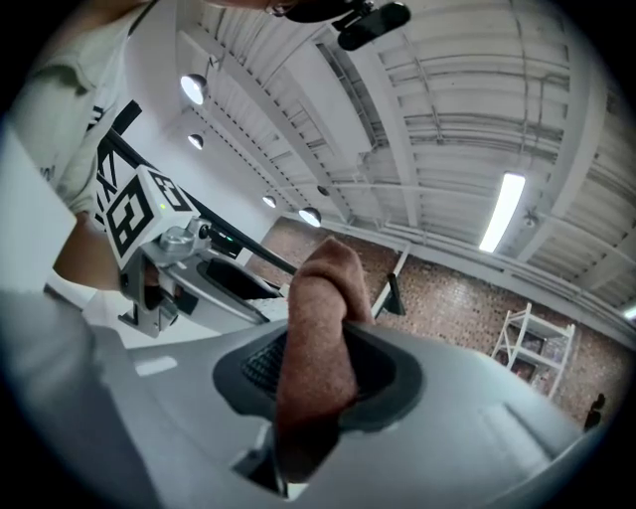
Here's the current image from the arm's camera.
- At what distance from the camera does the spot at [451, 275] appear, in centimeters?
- That's 213.8 cm.
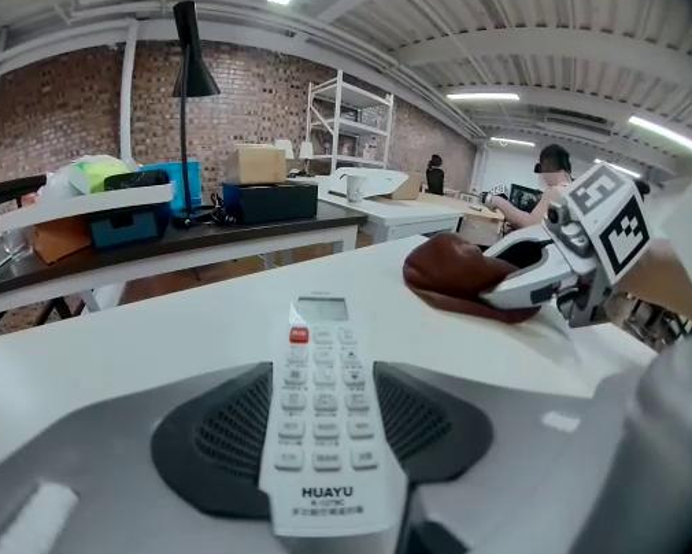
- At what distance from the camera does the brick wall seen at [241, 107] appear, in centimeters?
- That's 173.6 cm.
